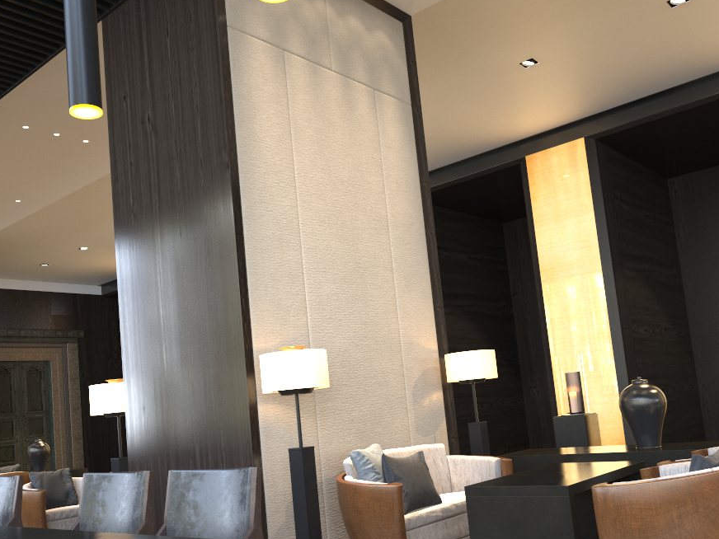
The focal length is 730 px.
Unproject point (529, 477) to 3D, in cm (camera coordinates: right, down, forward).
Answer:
(92, 112, 387)

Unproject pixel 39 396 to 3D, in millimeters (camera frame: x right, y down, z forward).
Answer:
(-6842, 2705, 15394)

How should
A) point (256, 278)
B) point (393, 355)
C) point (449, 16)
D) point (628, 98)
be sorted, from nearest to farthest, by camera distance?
point (256, 278) → point (393, 355) → point (449, 16) → point (628, 98)

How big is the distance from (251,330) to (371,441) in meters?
1.23

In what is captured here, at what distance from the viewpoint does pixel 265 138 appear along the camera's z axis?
466 centimetres

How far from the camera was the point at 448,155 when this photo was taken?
10422 mm

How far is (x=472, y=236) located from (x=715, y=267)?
3795 millimetres

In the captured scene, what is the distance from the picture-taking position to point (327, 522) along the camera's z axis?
4400mm

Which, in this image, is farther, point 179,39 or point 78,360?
point 78,360

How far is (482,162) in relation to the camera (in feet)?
34.6

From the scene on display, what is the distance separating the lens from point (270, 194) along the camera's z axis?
4591mm

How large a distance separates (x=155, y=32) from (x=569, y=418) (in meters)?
6.37

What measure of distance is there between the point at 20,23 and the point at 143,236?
1.94 m

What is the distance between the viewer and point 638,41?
7.63 meters

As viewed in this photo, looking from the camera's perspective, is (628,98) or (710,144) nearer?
(628,98)

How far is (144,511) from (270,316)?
1.97 m

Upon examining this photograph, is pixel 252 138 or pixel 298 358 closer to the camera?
pixel 298 358

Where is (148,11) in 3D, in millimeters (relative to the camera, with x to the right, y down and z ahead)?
(-1408, -1720, 5018)

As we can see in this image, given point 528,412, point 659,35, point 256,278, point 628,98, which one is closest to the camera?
point 256,278

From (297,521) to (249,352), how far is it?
0.99 m

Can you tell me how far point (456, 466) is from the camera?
5025mm

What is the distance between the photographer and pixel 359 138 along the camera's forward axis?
5433 millimetres

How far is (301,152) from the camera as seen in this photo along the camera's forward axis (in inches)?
193
